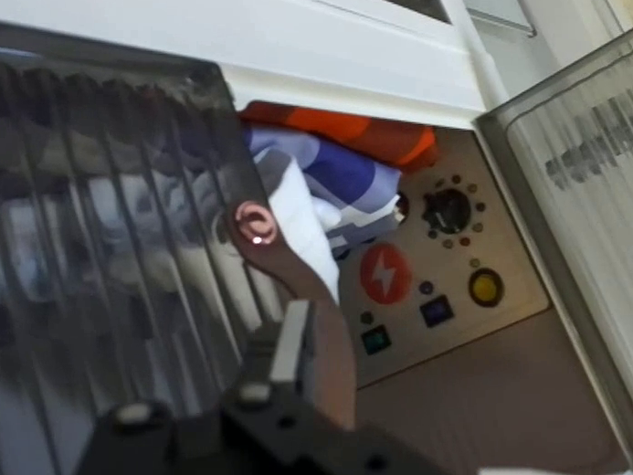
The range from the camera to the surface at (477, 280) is 386 millimetres.
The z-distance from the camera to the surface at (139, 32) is 246 millimetres.
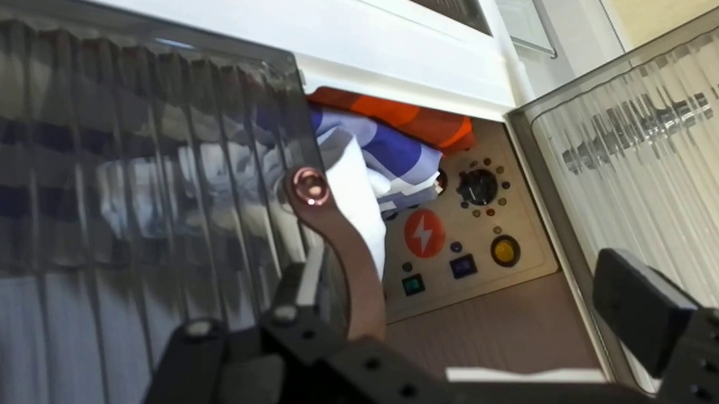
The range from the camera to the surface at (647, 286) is 130 millimetres.
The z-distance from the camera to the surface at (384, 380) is 87 millimetres.
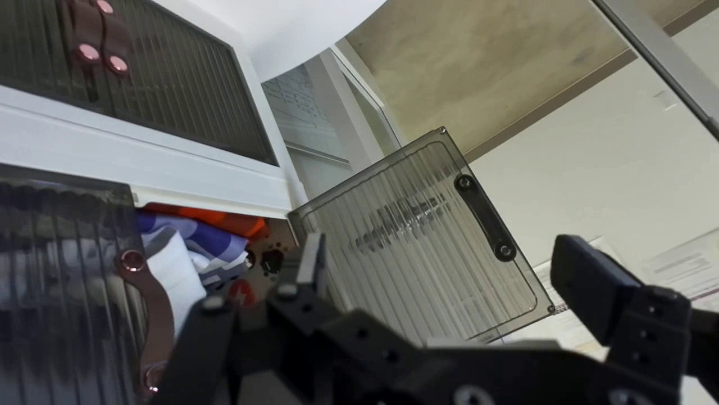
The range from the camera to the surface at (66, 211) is 271 millimetres.
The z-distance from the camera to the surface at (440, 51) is 2069 millimetres.
